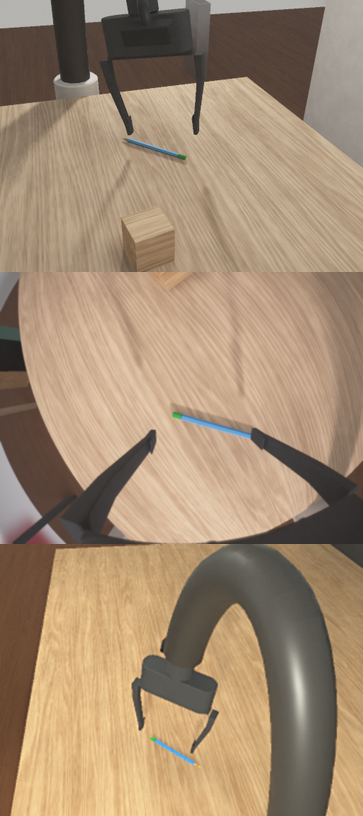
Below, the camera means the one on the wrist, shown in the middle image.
### Tell me the sideways offset of the pencil relative to the end effector. Answer in cm. Roughly is fine.
right 1 centimetre

